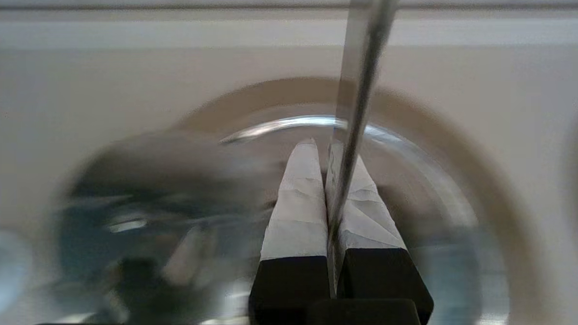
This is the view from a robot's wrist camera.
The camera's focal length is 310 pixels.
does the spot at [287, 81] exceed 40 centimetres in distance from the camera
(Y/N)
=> N
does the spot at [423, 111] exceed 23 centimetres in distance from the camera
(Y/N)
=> Y
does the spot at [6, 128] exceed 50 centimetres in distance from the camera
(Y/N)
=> N
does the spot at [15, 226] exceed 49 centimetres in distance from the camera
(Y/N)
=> N
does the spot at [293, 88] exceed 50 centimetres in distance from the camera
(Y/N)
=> N
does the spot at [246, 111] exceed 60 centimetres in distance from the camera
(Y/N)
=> N
